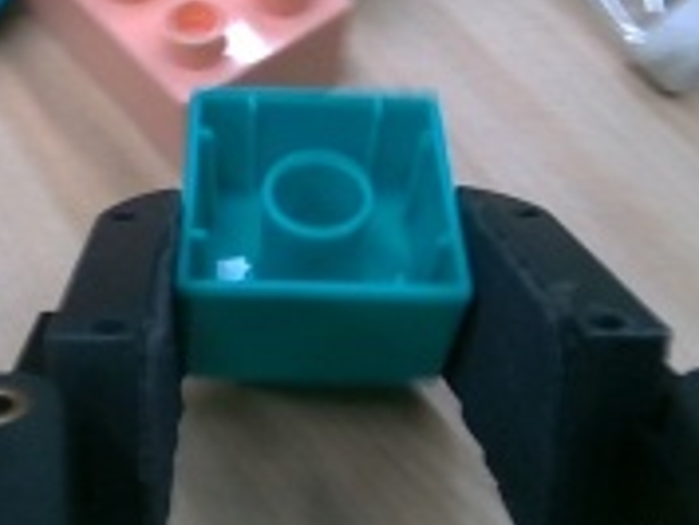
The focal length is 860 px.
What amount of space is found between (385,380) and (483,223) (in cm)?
2.2

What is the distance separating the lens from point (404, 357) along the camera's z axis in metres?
0.090

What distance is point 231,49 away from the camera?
0.393 feet

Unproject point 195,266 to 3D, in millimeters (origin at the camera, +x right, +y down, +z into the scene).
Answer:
(-15, 0, 85)

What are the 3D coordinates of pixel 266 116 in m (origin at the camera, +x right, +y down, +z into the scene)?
(-0.009, -0.016, 0.091)

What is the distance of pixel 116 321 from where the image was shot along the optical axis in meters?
0.069

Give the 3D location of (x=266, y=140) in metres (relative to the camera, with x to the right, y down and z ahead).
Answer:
(-0.009, -0.013, 0.093)

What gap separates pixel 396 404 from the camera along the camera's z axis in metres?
0.118

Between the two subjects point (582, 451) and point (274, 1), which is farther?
point (274, 1)

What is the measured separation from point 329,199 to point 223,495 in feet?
0.138

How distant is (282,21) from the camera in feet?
0.400

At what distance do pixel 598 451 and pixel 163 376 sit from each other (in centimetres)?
3.7

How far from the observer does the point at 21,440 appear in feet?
0.200

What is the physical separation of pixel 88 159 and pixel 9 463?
79mm

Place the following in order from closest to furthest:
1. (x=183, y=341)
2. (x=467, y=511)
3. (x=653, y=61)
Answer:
(x=183, y=341), (x=467, y=511), (x=653, y=61)

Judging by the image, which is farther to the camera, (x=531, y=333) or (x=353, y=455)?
(x=353, y=455)

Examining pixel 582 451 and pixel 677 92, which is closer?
pixel 582 451

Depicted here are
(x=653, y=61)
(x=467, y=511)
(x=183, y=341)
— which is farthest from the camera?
(x=653, y=61)

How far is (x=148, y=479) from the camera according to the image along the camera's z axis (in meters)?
0.070

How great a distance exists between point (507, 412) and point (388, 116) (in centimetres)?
3.3

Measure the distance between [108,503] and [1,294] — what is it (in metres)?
0.058

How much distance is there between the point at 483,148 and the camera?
0.459ft

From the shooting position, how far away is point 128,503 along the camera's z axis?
0.070 meters
